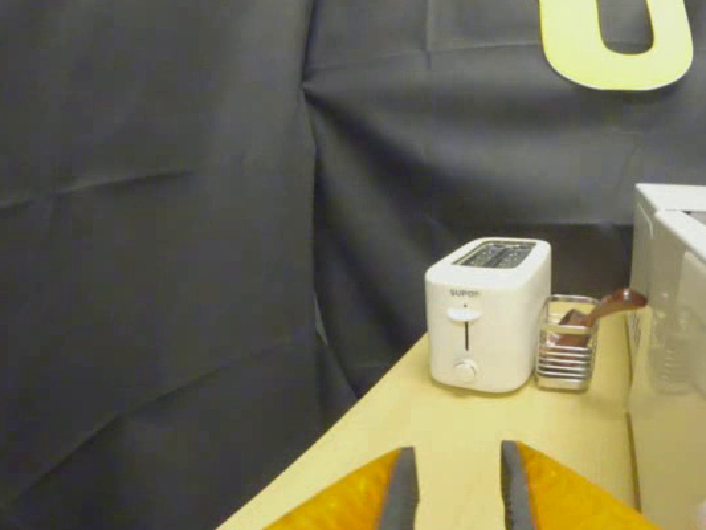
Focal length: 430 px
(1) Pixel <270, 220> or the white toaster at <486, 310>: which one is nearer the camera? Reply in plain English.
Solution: Of the two, pixel <270, 220> and the white toaster at <486, 310>, the one nearest the camera is the white toaster at <486, 310>.
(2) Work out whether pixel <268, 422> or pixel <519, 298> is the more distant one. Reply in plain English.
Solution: Of pixel <268, 422> and pixel <519, 298>, the one farther from the camera is pixel <268, 422>.
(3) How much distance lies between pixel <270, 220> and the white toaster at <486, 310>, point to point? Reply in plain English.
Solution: The distance of pixel <270, 220> from the white toaster at <486, 310> is about 496 millimeters.
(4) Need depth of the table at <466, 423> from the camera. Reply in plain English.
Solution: The table at <466, 423> is at a depth of 458 millimeters.
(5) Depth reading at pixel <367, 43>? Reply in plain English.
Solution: Along the camera's viewing axis, pixel <367, 43> is 810 millimeters out.
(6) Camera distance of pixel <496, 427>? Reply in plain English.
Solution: Seen from the camera, pixel <496, 427> lies at a depth of 439 millimeters.
